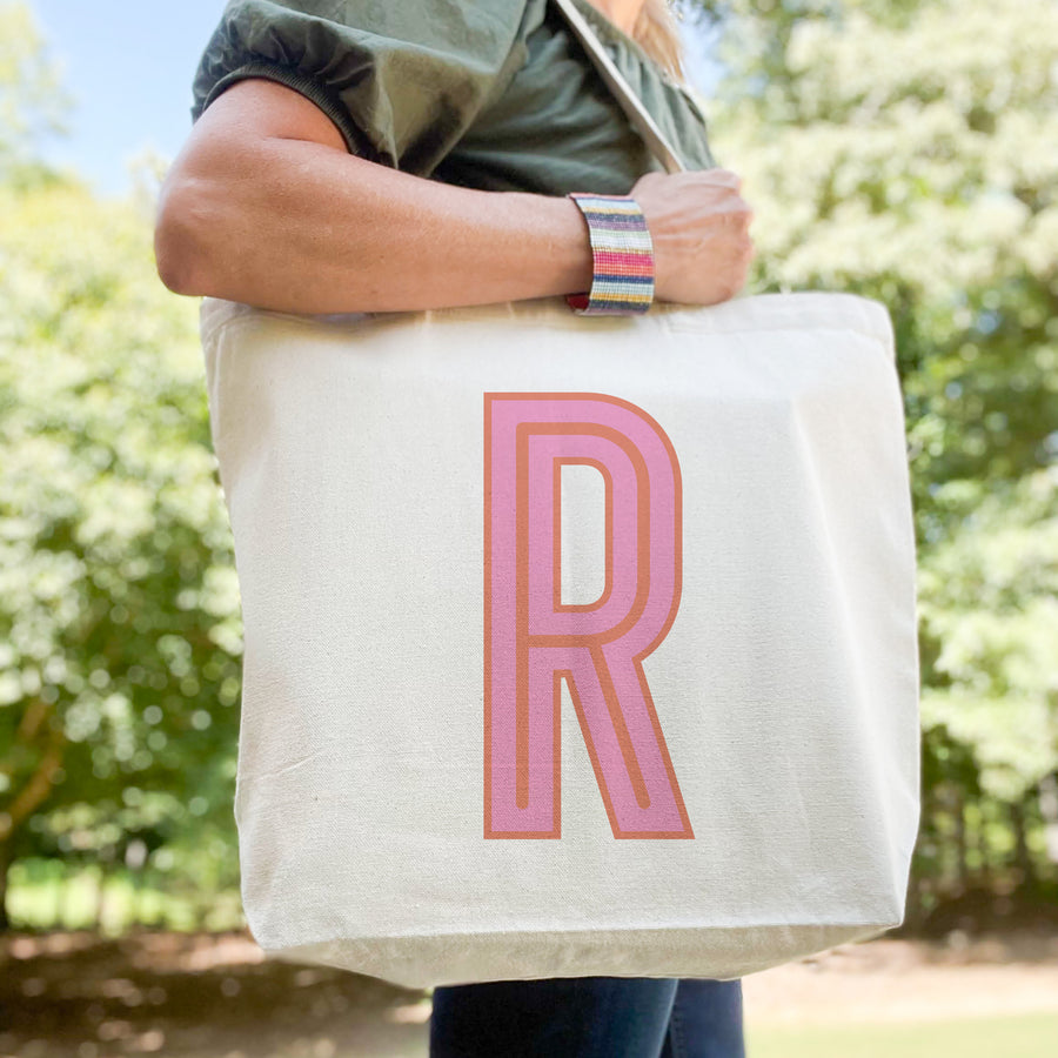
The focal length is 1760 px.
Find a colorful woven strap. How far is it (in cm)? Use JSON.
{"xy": [616, 256], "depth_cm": 103.1}
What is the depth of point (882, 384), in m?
1.068
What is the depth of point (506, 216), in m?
1.013
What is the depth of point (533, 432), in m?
0.994
